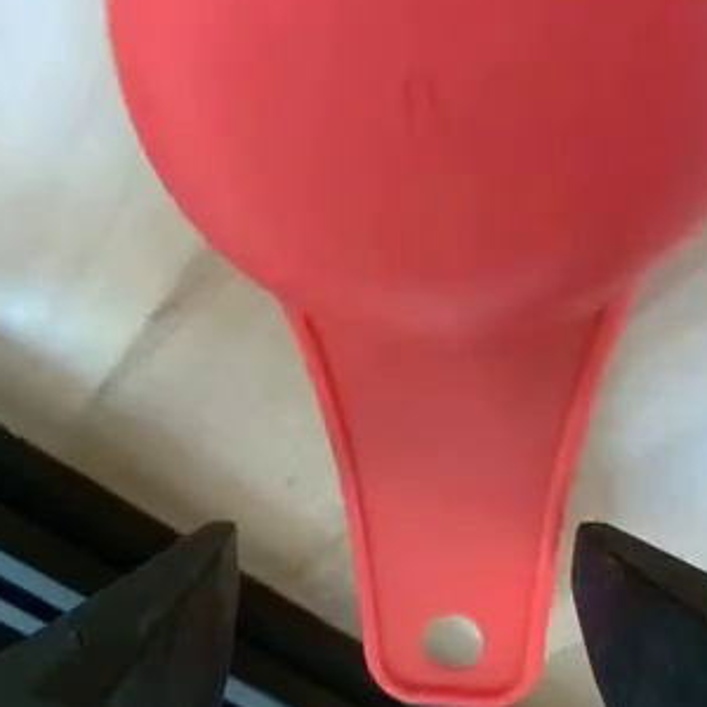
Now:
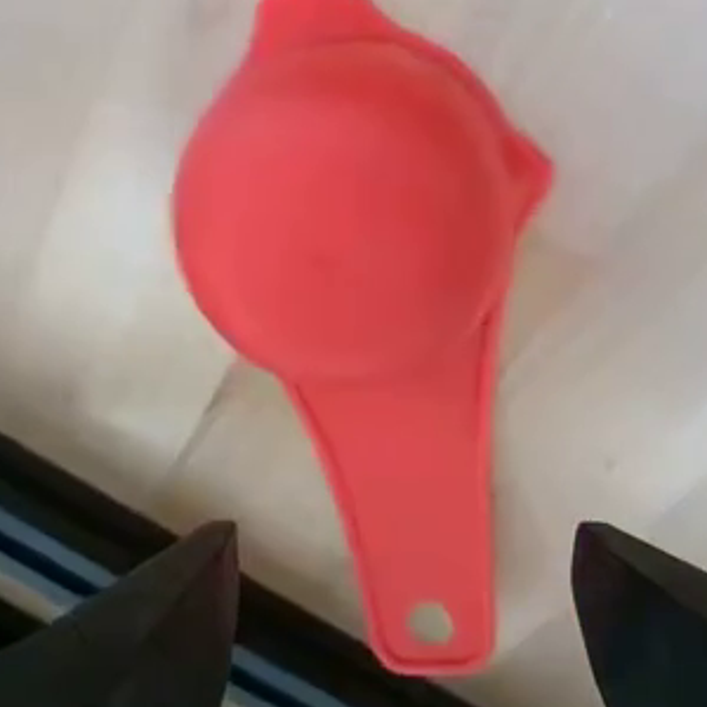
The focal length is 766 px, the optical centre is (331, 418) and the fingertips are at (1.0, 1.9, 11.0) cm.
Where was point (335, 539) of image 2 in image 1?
[329, 516]
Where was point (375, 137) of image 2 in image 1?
out of view
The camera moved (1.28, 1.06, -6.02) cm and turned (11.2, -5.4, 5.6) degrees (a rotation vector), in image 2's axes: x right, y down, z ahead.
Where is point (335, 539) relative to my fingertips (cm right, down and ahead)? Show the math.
Same point in image 1: (329, 516)
Lens distortion: small
Without the rotation = (329, 516) rotated by (-11.2, 5.4, -5.6) degrees = (421, 671)
Shift in y = 671 - 539 = 132 px
Pixels from centre = 671 - 418 = 253 px
Depth = (focal length · move down - pixels from centre · move ahead) / shift = (766 · 1.06 - 253 · (-6.02)) / 132 = (811.96 - (-1523.06)) / 132 = 2335.02 / 132 = 17.7 cm
Right of the camera = (x - centre x) · depth / focal length = (335 - 331) · 17.7 / 766 = 0.1 cm
Down from the camera = (y - centre y) · depth / focal length = (539 - 418) · 17.7 / 766 = 2.8 cm
From the fingertips = (right, down, depth) - fingertips = (0.1, 2.8, 17.7) - (1.0, 1.9, 11.0) = (-0.9, 0.9, 6.7) cm
Between the fingers? no
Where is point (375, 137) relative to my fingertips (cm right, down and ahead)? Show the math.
Same point in image 1: out of view, so can't triangulate
Depth by eye ≈ 10.7 cm
Right of the camera = (x - centre x) · depth / focal length = (375 - 331) · 10.7 / 766 = 0.6 cm
Down from the camera = (y - centre y) · depth / focal length = (137 - 418) · 10.7 / 766 = -3.9 cm
From the fingertips = (right, down, depth) - fingertips = (0.6, -3.9, 10.7) - (1.0, 1.9, 11.0) = (-0.4, -5.8, -0.3) cm
Between the fingers? no
